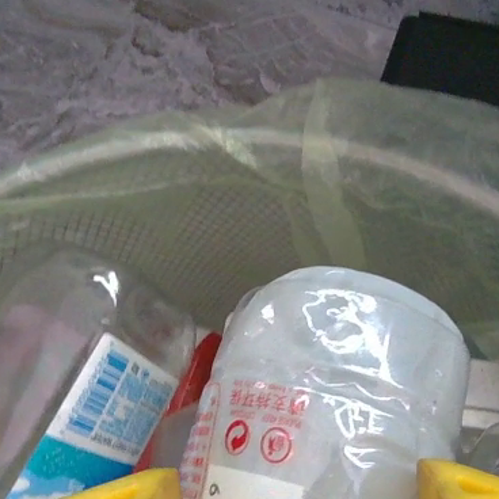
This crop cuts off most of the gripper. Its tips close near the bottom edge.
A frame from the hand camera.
Left or right of the claw is the blue-labelled bottle @ (86,412)? Should be left.
After a 10 cm push forward along its pointing axis, is the end effector still shy of the blue-labelled bottle @ (86,412)? True or false? false
